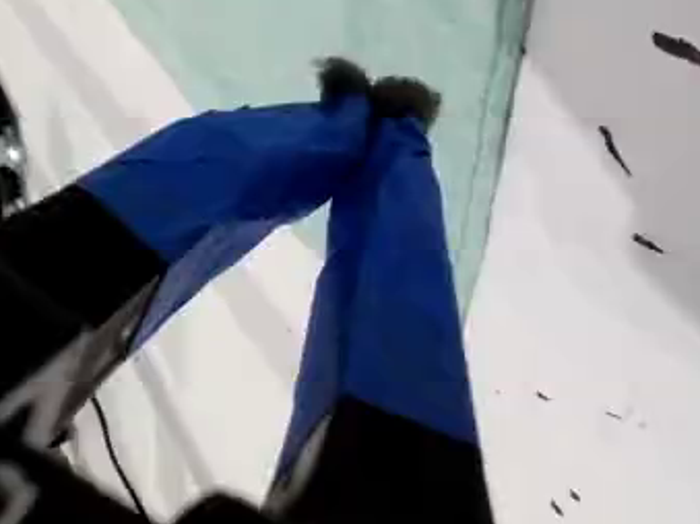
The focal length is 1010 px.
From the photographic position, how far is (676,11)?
13.6 cm

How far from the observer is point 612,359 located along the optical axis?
0.173 meters

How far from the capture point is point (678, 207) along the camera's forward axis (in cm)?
14.8

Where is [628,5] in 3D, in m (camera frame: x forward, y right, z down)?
(0.143, 0.040, -0.037)

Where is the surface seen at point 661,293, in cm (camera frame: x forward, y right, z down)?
(15.7, 4.8, 0.5)

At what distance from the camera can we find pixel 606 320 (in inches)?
6.75

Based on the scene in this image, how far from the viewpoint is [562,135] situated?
165mm

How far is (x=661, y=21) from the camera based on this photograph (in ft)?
0.455

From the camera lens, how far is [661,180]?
0.149 meters

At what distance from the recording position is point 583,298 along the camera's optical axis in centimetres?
17.5

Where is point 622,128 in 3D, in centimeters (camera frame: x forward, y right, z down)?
(15.2, 4.1, -2.0)

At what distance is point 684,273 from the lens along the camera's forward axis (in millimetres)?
152
